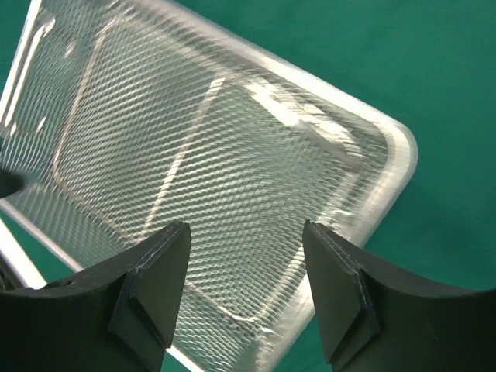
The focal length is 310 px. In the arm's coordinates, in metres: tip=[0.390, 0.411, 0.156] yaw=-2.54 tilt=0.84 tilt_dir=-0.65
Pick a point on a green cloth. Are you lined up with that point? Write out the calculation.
Green cloth: at (417, 60)
Spot straight below the gripper: (292, 193)
Offset right in the picture ≈ 0.098 m
Offset up in the picture ≈ 0.111 m
Picture right, in the arm's axes = (cos(yaw), sin(yaw)) = (cos(-2.54), sin(-2.54)) = (-0.824, -0.566)
Picture up, in the arm's axes = (-sin(yaw), cos(yaw)) = (0.566, -0.824)
Move = offset right × picture right + offset up × picture up = 0.098 × (-0.824, -0.566) + 0.111 × (0.566, -0.824) = (-0.018, -0.147) m
New position = tip + move = (0.390, 0.411) + (-0.018, -0.147) = (0.372, 0.264) m
Length of the move = √((-0.018)² + (-0.147)²) = 0.148 m
Lined up (within 0.02 m)? 0.148 ≥ 0.02, so no
